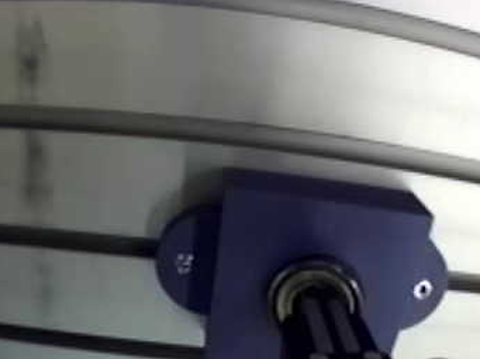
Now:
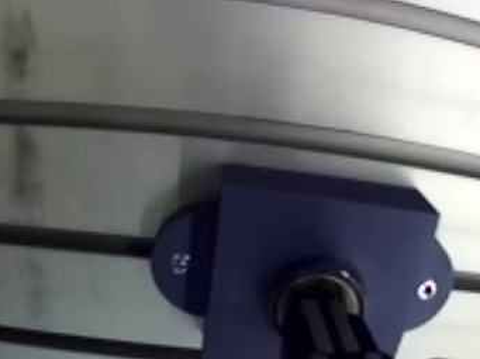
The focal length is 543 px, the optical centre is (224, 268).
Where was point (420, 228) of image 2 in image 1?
[415, 230]
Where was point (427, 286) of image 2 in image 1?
[422, 286]
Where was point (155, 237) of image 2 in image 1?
[160, 238]
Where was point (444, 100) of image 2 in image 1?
[438, 107]
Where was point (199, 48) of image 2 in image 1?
[202, 57]
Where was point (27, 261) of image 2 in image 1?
[35, 261]
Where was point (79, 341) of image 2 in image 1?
[85, 339]
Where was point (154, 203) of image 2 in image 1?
[159, 205]
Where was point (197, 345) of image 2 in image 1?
[200, 343]
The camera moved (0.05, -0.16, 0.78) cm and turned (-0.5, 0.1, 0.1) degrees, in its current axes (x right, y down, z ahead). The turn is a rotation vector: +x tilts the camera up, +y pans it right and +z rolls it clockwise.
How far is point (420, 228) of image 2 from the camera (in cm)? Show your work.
In image 1: (415, 230)
Lens distortion: too large to triangulate
Depth ≈ 17.6 cm
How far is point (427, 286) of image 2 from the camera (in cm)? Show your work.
In image 1: (422, 286)
Lens distortion: too large to triangulate
Depth ≈ 20.7 cm
